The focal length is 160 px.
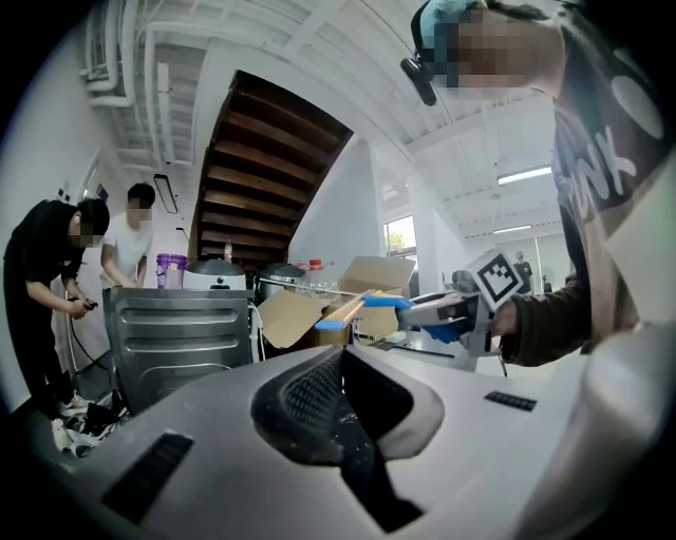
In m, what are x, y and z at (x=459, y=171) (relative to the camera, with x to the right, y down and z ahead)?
(1.971, -1.605, 2.001)

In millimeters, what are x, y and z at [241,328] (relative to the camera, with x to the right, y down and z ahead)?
(-362, 221, 514)

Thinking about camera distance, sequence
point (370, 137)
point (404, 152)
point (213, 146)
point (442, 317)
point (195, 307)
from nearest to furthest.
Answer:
point (442, 317) → point (195, 307) → point (213, 146) → point (370, 137) → point (404, 152)

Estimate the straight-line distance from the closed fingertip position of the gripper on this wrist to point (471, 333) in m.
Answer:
0.21

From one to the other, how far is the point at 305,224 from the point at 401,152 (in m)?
1.55

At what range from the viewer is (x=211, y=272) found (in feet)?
3.31

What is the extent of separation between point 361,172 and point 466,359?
67.98 inches

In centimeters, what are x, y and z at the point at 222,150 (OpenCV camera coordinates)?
(-108.9, -110.7, 107.4)

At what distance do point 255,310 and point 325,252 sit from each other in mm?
1294

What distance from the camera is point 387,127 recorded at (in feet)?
4.41

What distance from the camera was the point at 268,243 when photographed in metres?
2.26

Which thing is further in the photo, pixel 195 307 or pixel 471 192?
pixel 471 192

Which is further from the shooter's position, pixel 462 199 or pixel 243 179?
pixel 462 199

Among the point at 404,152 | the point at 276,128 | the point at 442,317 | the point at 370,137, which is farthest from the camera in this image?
the point at 404,152

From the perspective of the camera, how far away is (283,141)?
127.0cm

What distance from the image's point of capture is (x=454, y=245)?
5449mm

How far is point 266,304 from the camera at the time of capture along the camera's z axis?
0.85 m

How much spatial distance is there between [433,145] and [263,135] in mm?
1835

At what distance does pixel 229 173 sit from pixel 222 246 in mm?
1086

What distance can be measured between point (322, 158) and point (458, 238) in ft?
19.43

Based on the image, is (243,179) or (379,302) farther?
(243,179)

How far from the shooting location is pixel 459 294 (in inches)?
8.30

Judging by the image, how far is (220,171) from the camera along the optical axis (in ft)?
4.13

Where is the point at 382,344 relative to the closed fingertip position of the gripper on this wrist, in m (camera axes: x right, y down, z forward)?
(0.218, 0.343, 0.665)

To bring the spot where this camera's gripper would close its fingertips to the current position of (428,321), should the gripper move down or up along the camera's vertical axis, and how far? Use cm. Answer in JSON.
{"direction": "down", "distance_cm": 2.4}

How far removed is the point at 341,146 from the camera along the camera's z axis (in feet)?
4.96

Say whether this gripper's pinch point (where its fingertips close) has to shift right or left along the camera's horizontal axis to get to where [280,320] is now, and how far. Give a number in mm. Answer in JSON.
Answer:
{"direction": "left", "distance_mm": 265}
